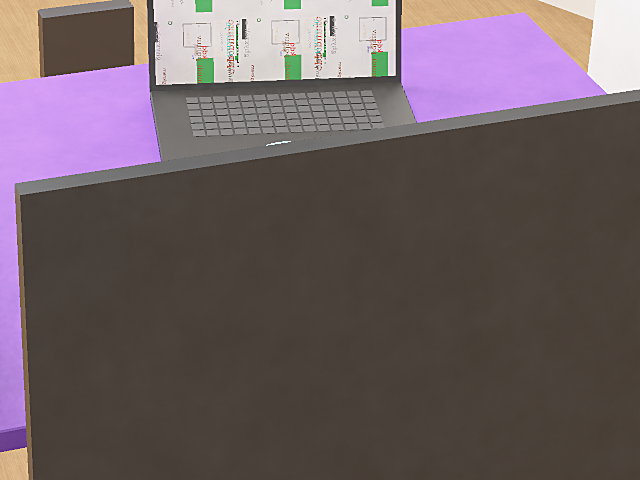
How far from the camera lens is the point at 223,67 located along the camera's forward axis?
293.8 centimetres

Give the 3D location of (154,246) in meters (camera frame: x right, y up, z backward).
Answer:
(-0.142, -0.006, -1.800)

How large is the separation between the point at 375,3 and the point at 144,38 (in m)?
2.17

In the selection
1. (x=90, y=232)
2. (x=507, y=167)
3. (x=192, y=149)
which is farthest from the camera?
(x=192, y=149)

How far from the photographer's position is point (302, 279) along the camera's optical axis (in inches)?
73.82

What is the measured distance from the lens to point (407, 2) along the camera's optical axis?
527.5 cm

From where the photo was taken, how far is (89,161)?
2.78 metres

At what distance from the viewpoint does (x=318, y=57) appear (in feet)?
9.70

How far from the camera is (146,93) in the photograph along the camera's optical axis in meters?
2.95

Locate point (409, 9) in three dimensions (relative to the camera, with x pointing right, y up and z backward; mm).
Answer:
(224, 578, -5240)

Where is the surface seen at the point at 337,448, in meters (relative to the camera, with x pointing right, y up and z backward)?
(0.017, -0.199, -1.994)

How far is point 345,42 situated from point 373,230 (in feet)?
3.65

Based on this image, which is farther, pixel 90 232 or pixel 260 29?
pixel 260 29

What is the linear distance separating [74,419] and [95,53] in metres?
2.72

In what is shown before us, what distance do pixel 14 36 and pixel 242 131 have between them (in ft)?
7.57

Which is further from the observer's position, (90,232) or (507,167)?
(507,167)

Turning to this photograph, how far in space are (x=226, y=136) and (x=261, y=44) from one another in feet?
0.59

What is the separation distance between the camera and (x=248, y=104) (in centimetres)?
290.7

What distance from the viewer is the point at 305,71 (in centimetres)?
295.8

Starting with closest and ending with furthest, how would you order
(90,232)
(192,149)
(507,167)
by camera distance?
(90,232) < (507,167) < (192,149)

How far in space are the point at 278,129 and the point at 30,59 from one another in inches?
86.46

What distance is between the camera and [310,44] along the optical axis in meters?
2.95
